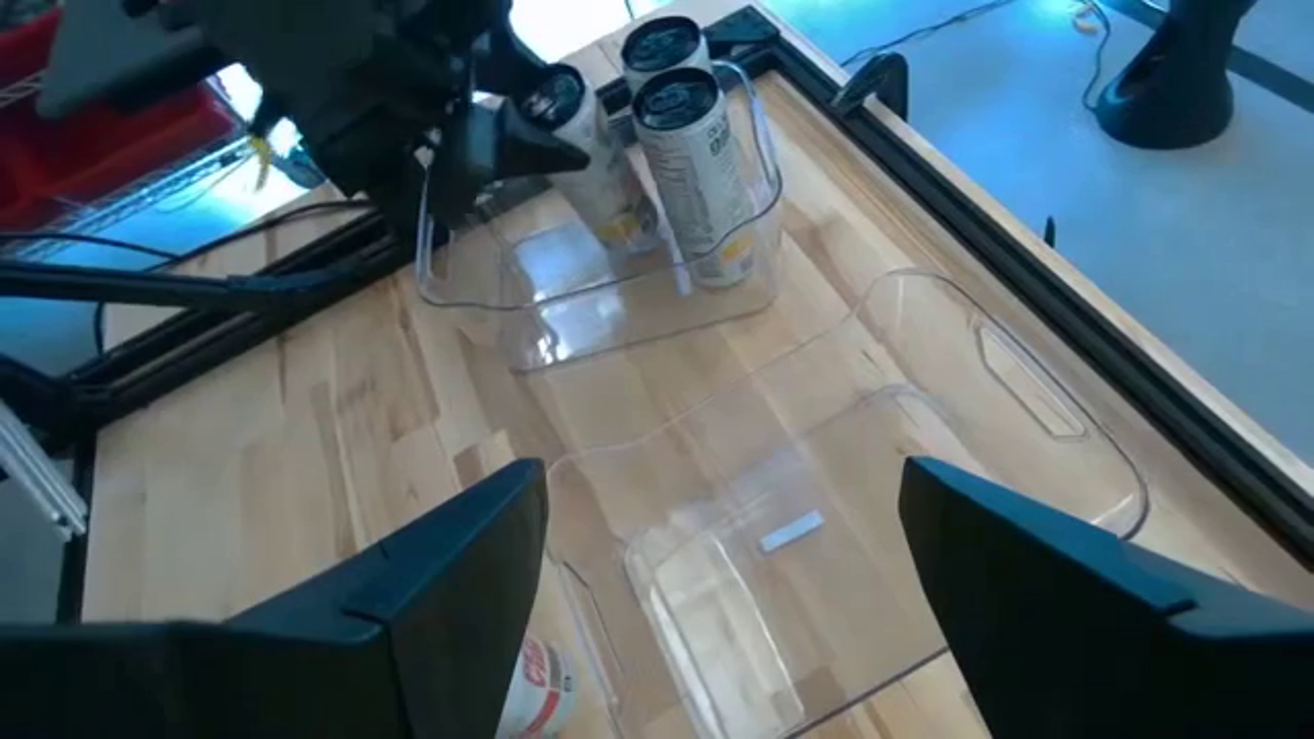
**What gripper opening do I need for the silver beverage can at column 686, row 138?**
5.2 cm

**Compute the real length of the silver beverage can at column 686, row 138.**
15.7 cm

